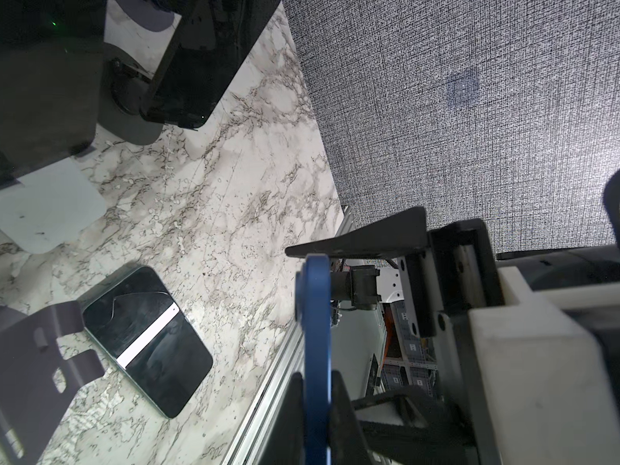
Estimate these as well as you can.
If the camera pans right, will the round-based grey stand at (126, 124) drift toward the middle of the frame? no
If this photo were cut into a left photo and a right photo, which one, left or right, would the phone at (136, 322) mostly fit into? left
